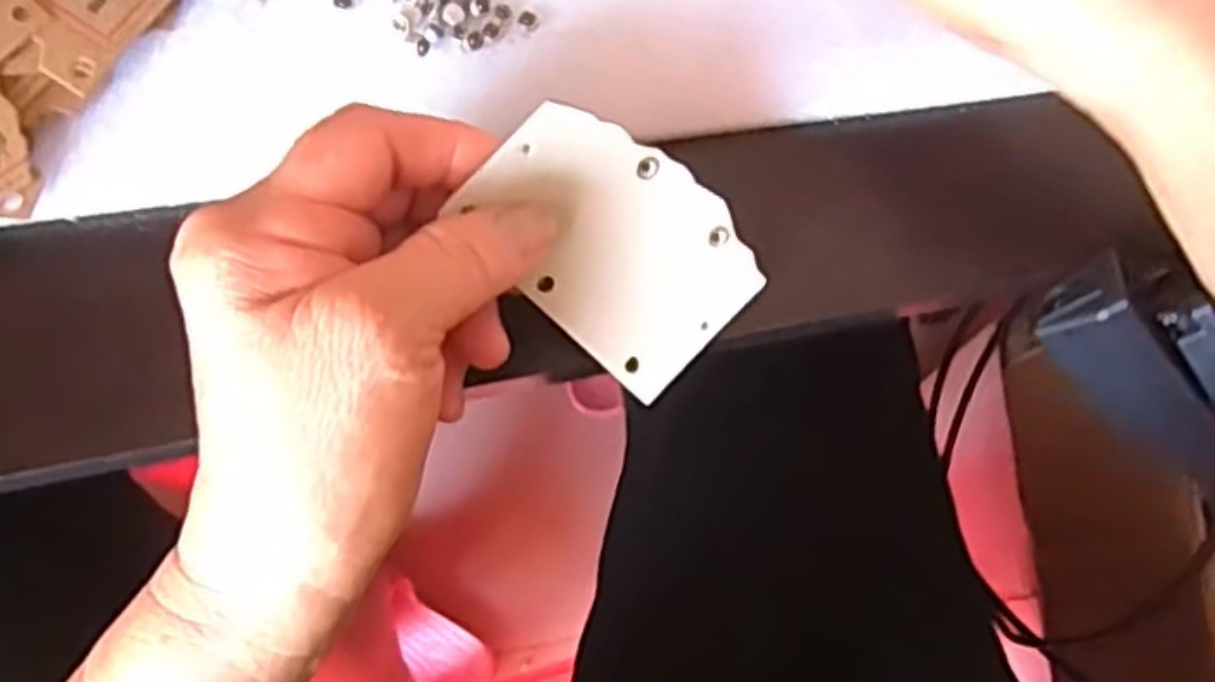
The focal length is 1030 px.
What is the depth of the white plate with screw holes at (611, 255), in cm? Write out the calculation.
Edge pixels: (508, 136), (717, 337)
Physical size ≈ 8.0 cm
Size in pixels = √((717 − 508)² + (337 − 136)²) = 290 px
Distance from the camera = focal length × physical size ÷ size in pixels = 1030 × 8.0 ÷ 290 = 28.4 cm
